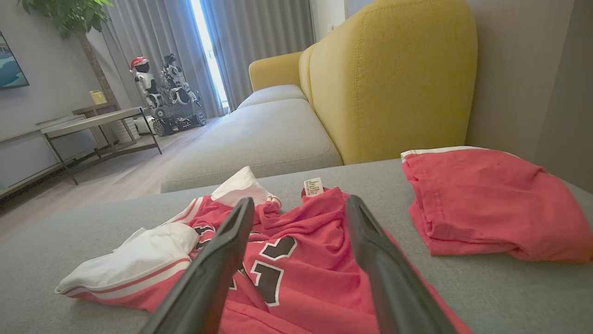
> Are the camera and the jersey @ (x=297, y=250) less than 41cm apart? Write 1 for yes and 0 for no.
1
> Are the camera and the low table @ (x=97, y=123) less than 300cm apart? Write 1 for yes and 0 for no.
1
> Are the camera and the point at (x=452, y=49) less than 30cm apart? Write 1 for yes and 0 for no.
0
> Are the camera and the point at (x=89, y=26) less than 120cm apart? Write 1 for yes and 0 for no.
0
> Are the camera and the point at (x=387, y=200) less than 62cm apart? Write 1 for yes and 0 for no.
1
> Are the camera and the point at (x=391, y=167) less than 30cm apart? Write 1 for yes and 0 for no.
0
